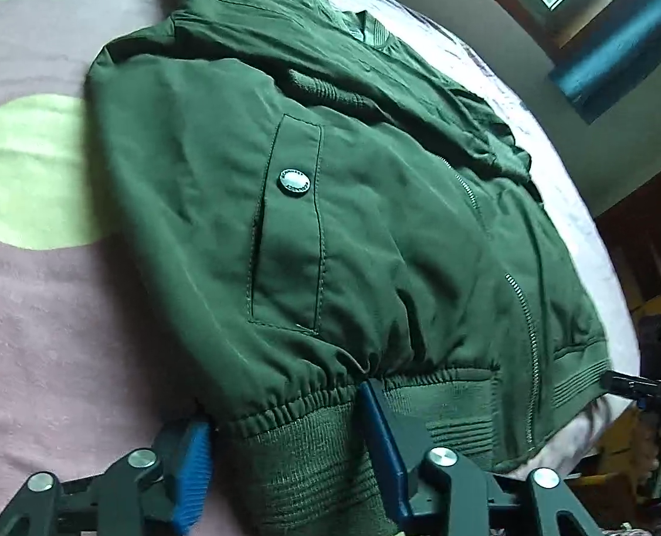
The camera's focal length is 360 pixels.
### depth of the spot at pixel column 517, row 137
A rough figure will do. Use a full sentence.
Relative to the camera, the spot at pixel column 517, row 137 sits at a depth of 25 inches.

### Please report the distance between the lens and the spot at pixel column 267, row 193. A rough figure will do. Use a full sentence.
The depth of the spot at pixel column 267, row 193 is 6 inches.

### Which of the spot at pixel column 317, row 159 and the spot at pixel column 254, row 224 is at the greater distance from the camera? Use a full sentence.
Checking the spot at pixel column 317, row 159 against the spot at pixel column 254, row 224, the farther from the camera turns out to be the spot at pixel column 317, row 159.

